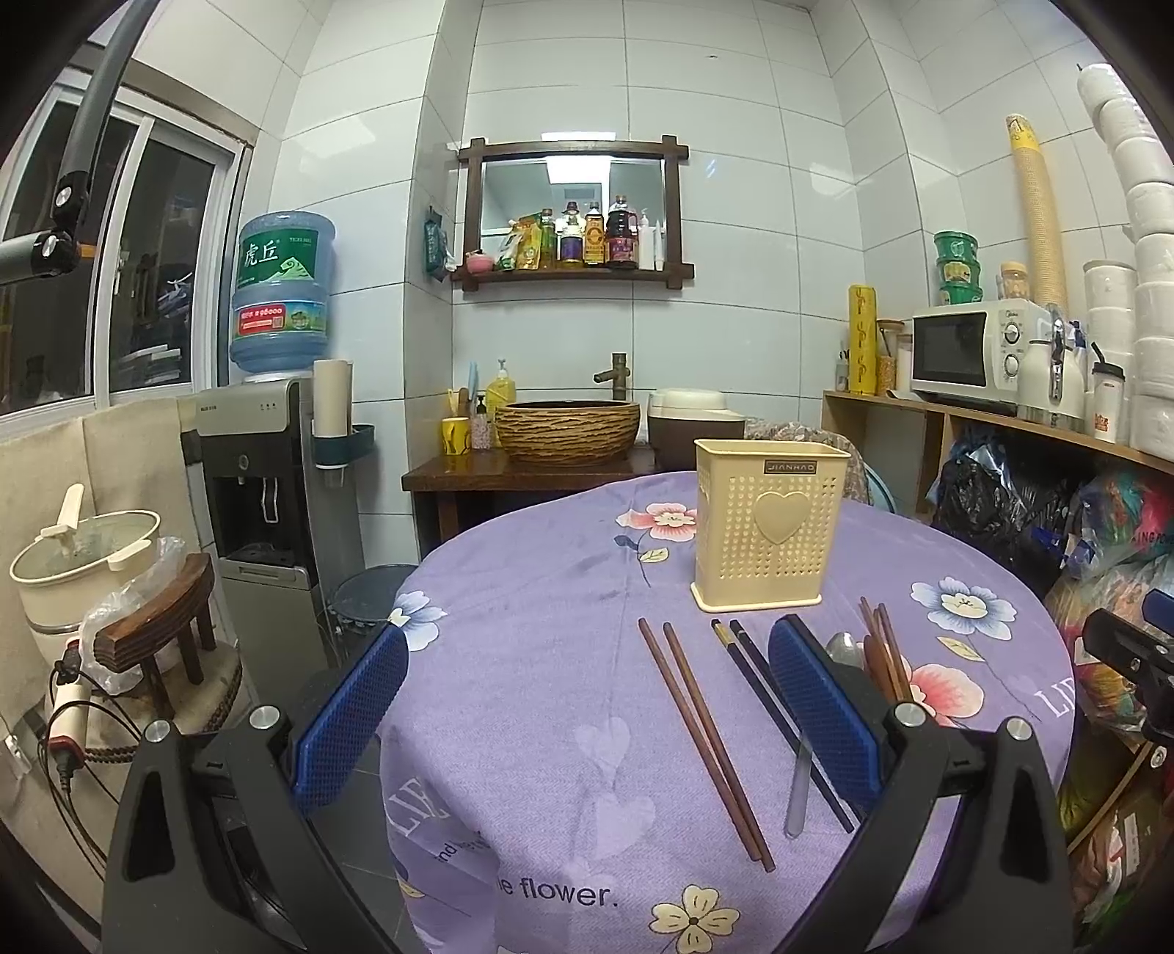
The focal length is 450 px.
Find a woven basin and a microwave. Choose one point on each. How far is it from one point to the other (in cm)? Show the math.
Woven basin: at (544, 432), depth ≈ 103.7 cm
Microwave: at (955, 376), depth ≈ 83.8 cm
Gap across the image ≈ 105.3 cm
Depth gap = 103.7 - 83.8 = 19.9 cm
Straight-line distance = sqrt(gap across the image^2 + depth gap^2) = sqrt(105.3^2 + 19.9^2) = 107.2 cm
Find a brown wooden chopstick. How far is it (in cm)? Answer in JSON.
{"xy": [646, 630], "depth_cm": 37.5}
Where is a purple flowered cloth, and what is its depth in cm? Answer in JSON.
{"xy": [556, 813], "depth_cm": 19.7}
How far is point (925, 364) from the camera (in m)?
0.966
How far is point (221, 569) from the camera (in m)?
0.831
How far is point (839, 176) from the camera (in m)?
1.209
